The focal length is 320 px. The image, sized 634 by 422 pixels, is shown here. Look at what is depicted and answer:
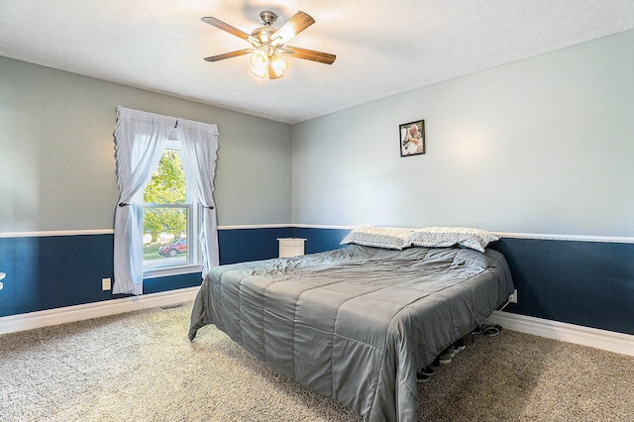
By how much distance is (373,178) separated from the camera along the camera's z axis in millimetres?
4000

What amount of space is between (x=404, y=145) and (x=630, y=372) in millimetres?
2657

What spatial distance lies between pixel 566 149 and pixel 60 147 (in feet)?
15.2

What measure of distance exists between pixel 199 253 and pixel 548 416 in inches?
145

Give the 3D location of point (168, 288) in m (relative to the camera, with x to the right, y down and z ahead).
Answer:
(-1.76, 0.93, 3.77)

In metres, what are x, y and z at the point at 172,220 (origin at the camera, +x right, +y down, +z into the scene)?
(-1.78, 0.12, 3.90)

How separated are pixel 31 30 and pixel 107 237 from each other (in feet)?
6.24

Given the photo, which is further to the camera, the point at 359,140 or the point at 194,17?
the point at 359,140

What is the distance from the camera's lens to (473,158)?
3.20 meters

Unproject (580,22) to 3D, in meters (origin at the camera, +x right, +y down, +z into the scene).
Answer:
(1.95, -1.40, 2.35)

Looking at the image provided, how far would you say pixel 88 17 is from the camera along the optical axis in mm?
2275

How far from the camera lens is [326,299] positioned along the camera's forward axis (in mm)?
1735

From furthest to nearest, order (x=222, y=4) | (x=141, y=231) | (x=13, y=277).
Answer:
(x=141, y=231), (x=13, y=277), (x=222, y=4)

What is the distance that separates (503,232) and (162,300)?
12.2 ft

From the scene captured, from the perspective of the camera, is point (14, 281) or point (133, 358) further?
point (14, 281)

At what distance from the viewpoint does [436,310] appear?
1.63 meters

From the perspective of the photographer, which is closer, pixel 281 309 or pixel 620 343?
pixel 281 309

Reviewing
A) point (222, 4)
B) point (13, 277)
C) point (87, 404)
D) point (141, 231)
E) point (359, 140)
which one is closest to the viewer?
point (87, 404)

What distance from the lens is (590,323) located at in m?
2.57

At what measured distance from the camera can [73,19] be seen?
7.54 feet

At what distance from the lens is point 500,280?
2.51 meters

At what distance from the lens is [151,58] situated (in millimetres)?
2883

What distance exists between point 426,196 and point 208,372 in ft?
8.87
